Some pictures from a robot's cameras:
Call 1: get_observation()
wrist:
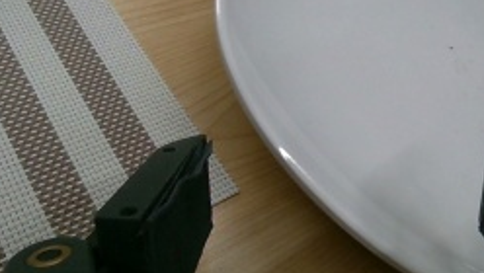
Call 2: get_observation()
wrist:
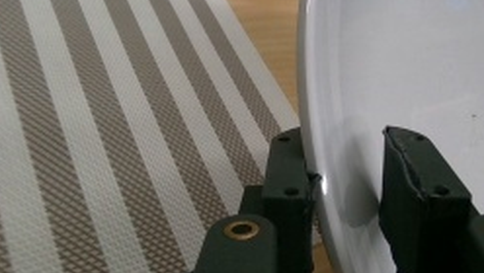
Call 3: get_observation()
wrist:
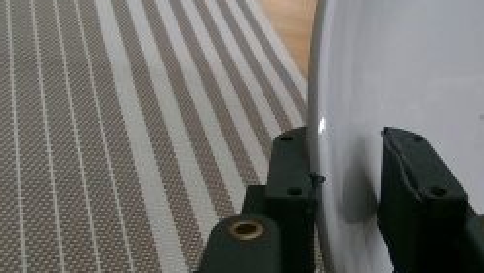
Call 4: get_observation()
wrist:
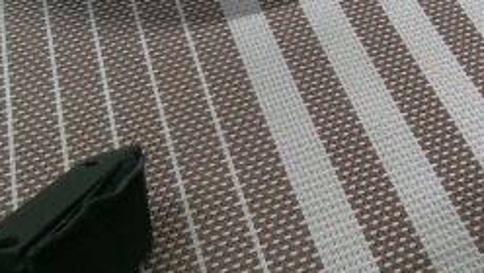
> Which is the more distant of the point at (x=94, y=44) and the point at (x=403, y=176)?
the point at (x=94, y=44)
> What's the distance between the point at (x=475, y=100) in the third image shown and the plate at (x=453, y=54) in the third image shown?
21mm
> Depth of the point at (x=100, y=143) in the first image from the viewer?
136mm
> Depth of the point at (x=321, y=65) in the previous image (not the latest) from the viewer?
90mm
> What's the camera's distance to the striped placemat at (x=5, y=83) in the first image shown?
144mm
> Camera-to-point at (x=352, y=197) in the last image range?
98mm
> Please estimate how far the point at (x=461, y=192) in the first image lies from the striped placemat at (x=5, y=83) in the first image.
150mm
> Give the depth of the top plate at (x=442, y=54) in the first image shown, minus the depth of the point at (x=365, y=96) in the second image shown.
50mm
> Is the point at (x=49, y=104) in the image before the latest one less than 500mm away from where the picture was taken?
yep
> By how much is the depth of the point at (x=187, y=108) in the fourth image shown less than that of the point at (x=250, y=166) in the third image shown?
141mm
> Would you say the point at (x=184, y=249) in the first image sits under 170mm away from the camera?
yep
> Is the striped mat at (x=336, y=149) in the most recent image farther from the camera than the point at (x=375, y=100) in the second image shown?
nope
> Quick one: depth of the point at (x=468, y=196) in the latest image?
94mm
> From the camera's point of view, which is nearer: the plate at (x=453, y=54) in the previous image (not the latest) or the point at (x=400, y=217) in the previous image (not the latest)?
the point at (x=400, y=217) in the previous image (not the latest)
